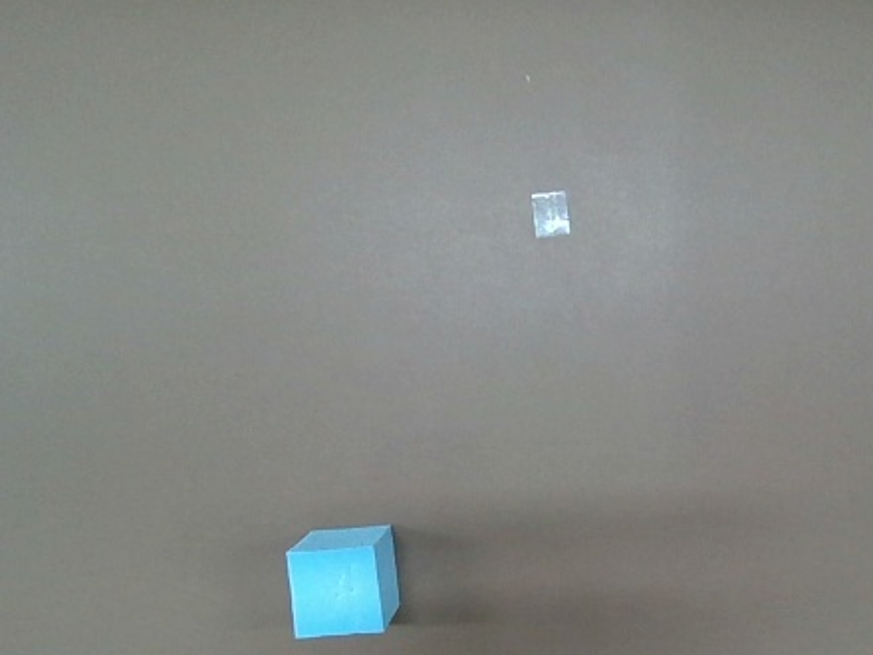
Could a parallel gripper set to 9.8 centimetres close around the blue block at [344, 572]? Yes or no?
Yes
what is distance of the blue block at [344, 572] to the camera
Approx. 52.8 centimetres
